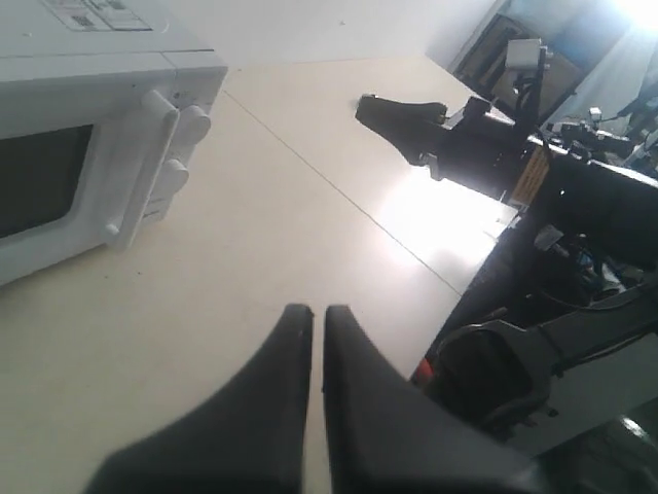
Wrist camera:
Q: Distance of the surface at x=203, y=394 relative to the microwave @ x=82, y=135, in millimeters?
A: approximately 271 mm
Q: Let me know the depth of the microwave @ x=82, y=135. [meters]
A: approximately 0.408 m
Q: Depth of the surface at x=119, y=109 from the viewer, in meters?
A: approximately 0.418 m
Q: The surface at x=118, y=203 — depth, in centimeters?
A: approximately 50.4 cm
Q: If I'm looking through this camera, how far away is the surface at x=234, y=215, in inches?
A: approximately 28.5 in
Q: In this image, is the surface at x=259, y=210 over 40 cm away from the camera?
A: yes
